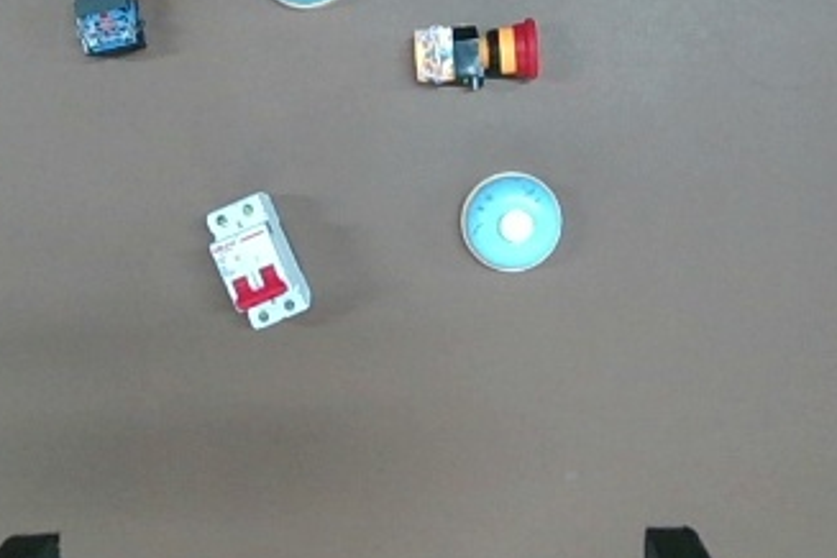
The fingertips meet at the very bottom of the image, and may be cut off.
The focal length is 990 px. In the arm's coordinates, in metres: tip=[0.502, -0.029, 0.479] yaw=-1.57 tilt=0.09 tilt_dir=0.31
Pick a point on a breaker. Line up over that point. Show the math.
Breaker: pixel (262, 264)
Where the gripper would land: (414, 253)
Offset right in the picture ~ -0.089 m
Offset up in the picture ~ 0.001 m
Picture right, in the arm's axes = (cos(yaw), sin(yaw)) = (cos(-1.57), sin(-1.57)) = (0.001, -1.000)
Picture up, in the arm's axes = (-sin(yaw), cos(yaw)) = (1.000, 0.001)
Move = offset right * picture right + offset up * picture up = -0.089 * (0.001, -1.000) + 0.001 * (1.000, 0.001) = (0.001, 0.089) m
Goal = tip + move = (0.502, -0.029) + (0.001, 0.089) = (0.503, 0.060) m
Distance to move = sqrt(0.001**2 + 0.089**2) = 0.089 m
Lined up before the move (within 0.02 m)? 0.089 >= 0.02, so no
